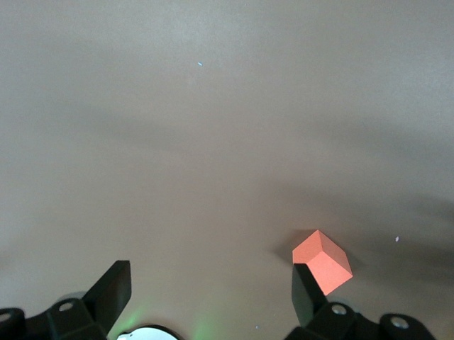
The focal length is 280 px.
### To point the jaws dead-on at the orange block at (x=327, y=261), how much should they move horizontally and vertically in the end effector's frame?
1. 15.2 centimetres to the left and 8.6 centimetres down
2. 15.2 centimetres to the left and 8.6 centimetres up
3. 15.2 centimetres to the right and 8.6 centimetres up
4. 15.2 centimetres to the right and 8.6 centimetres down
4.

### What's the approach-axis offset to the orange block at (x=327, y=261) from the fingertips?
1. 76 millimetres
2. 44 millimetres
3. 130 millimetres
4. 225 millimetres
4.

